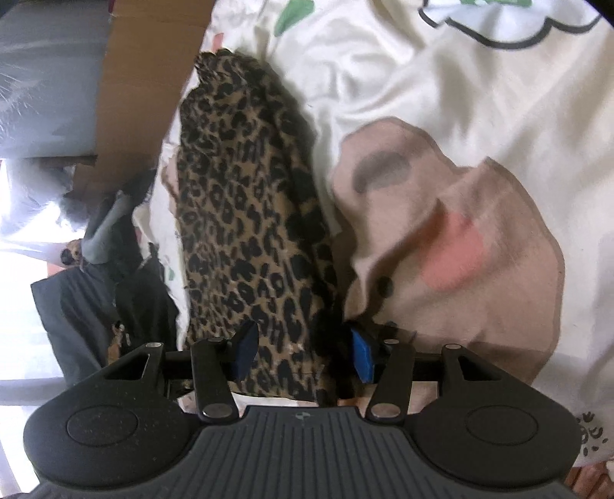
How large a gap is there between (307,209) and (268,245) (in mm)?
63

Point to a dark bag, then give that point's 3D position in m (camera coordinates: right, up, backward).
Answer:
[96, 303], at (-0.720, -0.150, -0.785)

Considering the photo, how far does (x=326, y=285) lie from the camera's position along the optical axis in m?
0.164

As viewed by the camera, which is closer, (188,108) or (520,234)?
(520,234)

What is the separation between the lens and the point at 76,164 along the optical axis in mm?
679

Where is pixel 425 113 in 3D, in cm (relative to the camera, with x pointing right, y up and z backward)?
(5.8, 7.0, -11.5)

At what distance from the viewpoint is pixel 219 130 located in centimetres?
26.1

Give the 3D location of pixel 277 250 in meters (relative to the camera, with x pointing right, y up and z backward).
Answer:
(-0.020, 0.007, -0.212)

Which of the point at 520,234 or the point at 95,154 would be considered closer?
the point at 520,234

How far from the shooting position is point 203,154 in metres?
0.307

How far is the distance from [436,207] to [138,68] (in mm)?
697

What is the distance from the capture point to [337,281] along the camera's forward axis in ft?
0.565

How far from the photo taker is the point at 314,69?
18.3 cm

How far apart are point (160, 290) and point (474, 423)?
672 millimetres

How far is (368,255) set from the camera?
0.510 ft

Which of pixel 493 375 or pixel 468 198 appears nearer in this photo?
pixel 493 375

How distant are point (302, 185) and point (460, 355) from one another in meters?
0.137

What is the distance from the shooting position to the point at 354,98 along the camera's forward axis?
6.01 inches
